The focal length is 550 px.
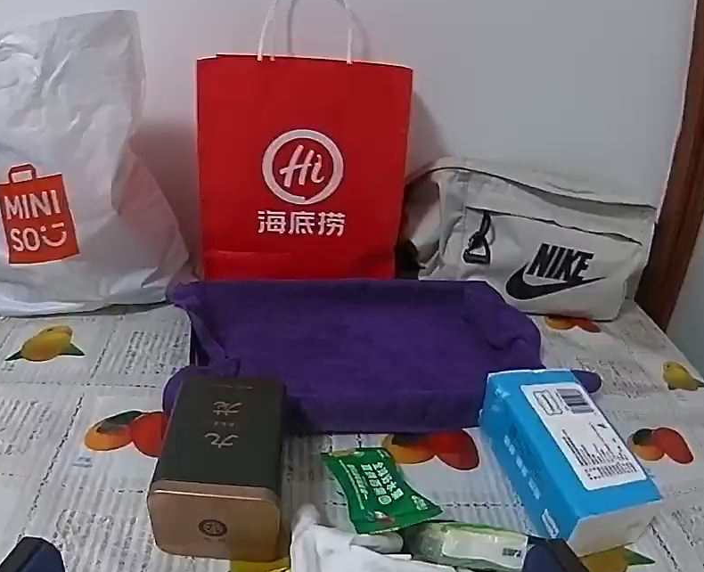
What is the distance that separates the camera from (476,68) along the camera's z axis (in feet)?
2.275

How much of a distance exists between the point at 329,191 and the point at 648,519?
45.4cm

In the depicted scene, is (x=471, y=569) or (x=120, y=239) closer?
(x=471, y=569)

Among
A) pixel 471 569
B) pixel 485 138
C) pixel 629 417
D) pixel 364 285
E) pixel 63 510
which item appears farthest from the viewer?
pixel 485 138

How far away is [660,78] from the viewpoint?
28.63 inches

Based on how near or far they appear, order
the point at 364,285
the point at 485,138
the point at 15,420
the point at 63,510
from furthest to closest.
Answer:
the point at 485,138, the point at 364,285, the point at 15,420, the point at 63,510

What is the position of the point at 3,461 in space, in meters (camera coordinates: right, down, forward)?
(-0.280, 0.131, 0.359)

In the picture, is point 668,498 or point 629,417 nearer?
point 668,498

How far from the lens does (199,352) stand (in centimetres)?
50.0

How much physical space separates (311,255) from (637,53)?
23.36 inches

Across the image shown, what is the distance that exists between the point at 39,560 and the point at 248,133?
0.536m

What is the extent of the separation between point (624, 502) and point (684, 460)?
19.3 centimetres

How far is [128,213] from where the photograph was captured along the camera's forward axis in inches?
20.47

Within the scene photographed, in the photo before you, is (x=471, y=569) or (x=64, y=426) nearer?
(x=471, y=569)

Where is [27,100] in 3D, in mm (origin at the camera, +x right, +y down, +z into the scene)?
(-297, -192, 435)

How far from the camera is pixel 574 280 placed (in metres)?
0.663

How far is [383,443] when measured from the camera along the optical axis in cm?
43.7

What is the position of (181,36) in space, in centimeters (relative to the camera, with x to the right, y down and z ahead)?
(-20.1, -32.2, 61.5)

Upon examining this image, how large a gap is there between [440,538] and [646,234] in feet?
1.930

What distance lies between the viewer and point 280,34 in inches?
25.07

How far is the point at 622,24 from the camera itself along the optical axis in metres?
0.684

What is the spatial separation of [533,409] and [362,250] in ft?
0.980

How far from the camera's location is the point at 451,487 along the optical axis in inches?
15.91
